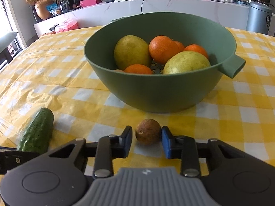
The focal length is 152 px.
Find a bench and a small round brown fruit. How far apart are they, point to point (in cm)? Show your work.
Bench: at (260, 99), depth ≈ 18.5 cm
Small round brown fruit: at (148, 132), depth ≈ 13.6 cm
Difference across the image ≈ 17.5 cm
Depth difference = 18.5 - 13.6 = 4.9 cm
Straight-line distance = √(difference across the image² + depth difference²) = √(17.5² + 4.9²) = 18.2 cm
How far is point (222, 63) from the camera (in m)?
0.119
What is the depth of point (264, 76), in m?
0.221
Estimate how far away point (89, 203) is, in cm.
3.7
